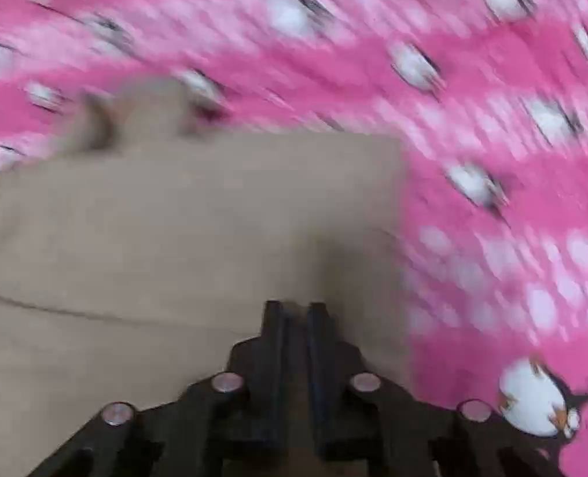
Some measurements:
Operator: Is the spot at column 99, row 351 less than 7.9 cm away from where the picture was taken? Reply YES or NO.
Robot: NO.
Operator: what is distance of the spot at column 267, row 364 to the camera
Give it in cm. Reply in plain English.
Robot: From the lens, the spot at column 267, row 364 is about 9.0 cm away.
Operator: Has the spot at column 337, row 121 got more than 10 cm of space between it and the camera? Reply YES or NO.
Robot: YES.
Operator: Measured from the camera, is the spot at column 332, row 92 farther than the spot at column 581, row 193? Reply YES or NO.
Robot: YES.
Operator: what depth is the spot at column 67, row 367 at
Give it in cm. Reply in plain English.
Robot: The range from the camera to the spot at column 67, row 367 is 12.8 cm.
Operator: Camera-to-spot at column 41, row 403 range (cm)? Reply in plain English.
Robot: In this image, the depth of the spot at column 41, row 403 is roughly 11.7 cm.
Operator: Estimate, in the real 3D scene, the distance from the spot at column 332, row 92 to the spot at column 41, row 403. Give it in cm. Reply in plain English.
Robot: The distance of the spot at column 332, row 92 from the spot at column 41, row 403 is about 29.1 cm.
